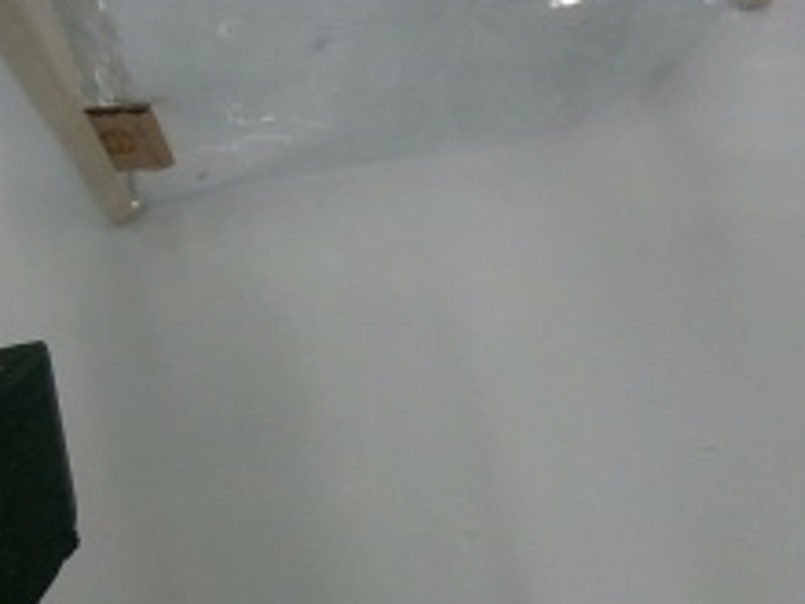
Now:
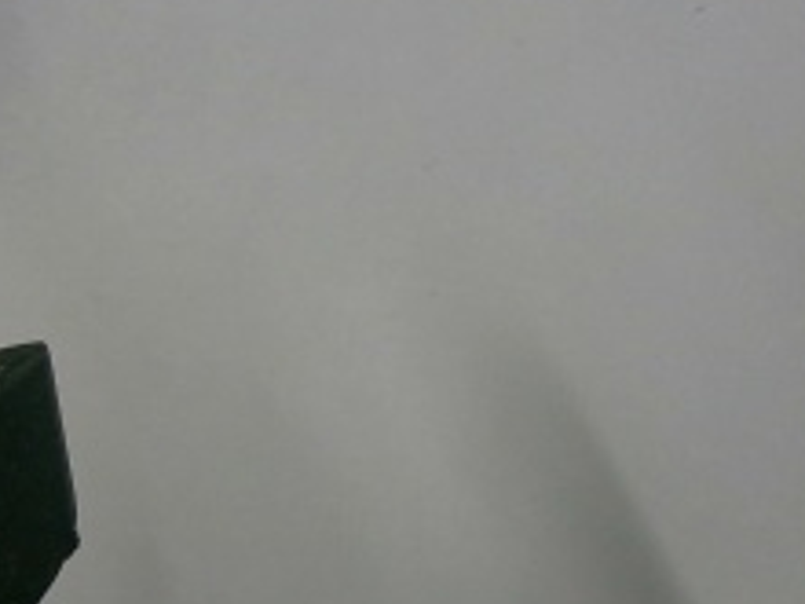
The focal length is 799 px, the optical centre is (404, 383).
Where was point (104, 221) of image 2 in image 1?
[206, 516]
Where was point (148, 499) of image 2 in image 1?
out of view
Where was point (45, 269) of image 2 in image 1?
[156, 547]
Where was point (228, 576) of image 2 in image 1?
out of view
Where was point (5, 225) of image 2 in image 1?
[125, 496]
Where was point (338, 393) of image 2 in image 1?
out of view
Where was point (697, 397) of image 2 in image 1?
out of view
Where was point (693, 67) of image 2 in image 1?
[688, 503]
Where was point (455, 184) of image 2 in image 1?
[485, 559]
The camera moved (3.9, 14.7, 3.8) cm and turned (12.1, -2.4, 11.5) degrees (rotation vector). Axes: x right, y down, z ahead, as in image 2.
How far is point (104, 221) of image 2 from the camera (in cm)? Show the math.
Same point in image 1: (206, 516)
Lens distortion: small
Without the rotation = (206, 516) rotated by (-12.1, 2.4, -11.5) degrees = (279, 732)
Parallax in y = 732 - 221 = 511 px
Pixels from centre = 732 - 383 = 349 px
Depth = (focal length * move down - pixels from centre * move ahead) / parallax = (799 * 14.7 - 349 * 3.8) / 511 = (11745.3 - 1326.2) / 511 = 10419.1 / 511 = 20.4 cm
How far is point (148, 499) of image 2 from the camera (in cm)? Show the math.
Same point in image 1: out of view, so can't triangulate
Depth by eye ≈ 17.7 cm
